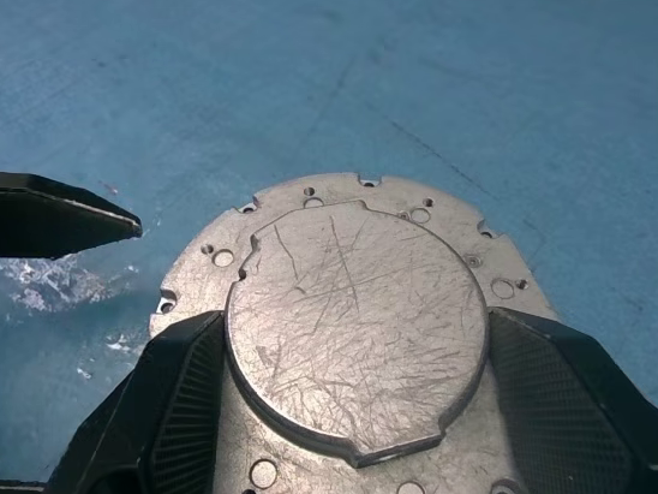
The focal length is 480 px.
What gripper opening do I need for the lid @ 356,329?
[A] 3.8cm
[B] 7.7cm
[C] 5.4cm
[C] 5.4cm

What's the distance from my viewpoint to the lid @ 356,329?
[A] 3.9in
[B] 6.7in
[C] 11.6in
[A] 3.9in

